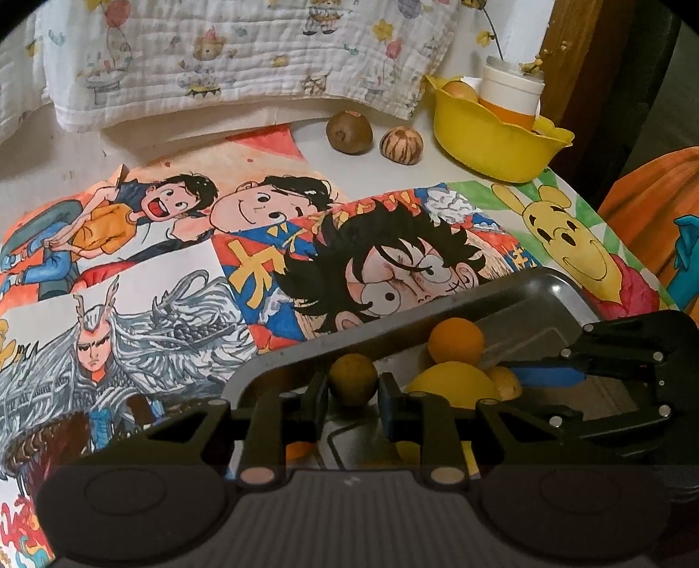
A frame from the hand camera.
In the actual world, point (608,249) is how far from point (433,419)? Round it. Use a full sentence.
The straight-line distance between point (608,249) and point (433,419) is 45 centimetres.
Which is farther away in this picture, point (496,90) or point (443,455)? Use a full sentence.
Given point (496,90) and point (443,455), the farther one from the lens is point (496,90).
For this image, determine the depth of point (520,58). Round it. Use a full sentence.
The camera depth at point (520,58) is 38 centimetres.
